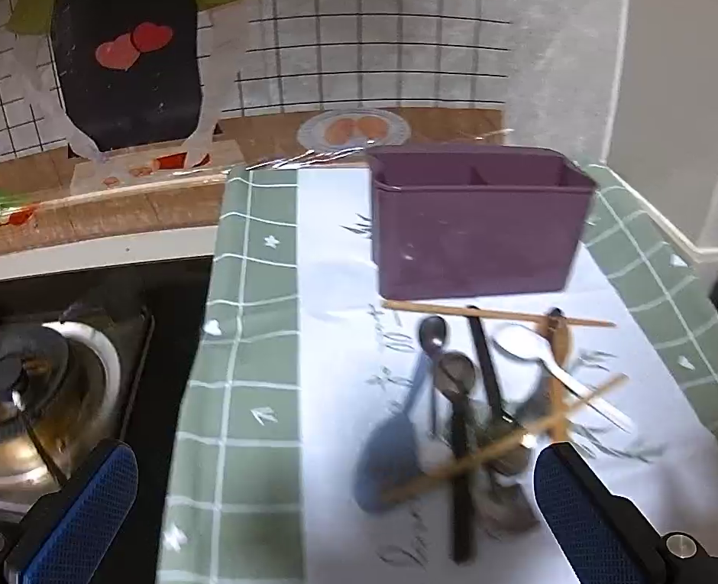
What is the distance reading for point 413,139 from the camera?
0.487 metres

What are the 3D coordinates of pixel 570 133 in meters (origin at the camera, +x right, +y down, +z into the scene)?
(0.254, -0.189, 0.496)

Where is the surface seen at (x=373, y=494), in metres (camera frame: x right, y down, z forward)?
(0.009, 0.117, 0.255)

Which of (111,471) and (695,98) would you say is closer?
(111,471)

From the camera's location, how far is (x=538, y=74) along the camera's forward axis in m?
0.450

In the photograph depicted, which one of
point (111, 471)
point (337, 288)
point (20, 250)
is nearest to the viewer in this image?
point (111, 471)

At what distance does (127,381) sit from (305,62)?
0.335m

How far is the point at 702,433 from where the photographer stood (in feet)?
0.885

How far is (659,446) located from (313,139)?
426mm

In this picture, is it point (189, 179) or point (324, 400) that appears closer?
point (324, 400)

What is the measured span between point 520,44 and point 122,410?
50.1 cm

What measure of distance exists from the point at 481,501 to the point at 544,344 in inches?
5.99

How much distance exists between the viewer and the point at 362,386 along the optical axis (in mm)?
324

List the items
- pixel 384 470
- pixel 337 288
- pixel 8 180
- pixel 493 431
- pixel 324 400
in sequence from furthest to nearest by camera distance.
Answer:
pixel 8 180
pixel 337 288
pixel 324 400
pixel 493 431
pixel 384 470

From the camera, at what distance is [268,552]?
0.222m

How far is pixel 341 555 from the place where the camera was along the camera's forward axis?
0.223m

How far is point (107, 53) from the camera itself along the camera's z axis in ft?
1.255

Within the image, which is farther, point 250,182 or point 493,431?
point 250,182

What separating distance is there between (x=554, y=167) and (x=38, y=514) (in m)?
0.445

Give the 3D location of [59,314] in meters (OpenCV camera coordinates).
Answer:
(-0.269, 0.019, 0.362)

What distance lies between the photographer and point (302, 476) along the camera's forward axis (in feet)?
0.867

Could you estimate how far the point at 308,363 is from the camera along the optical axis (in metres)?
0.336

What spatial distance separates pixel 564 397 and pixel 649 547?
0.262m
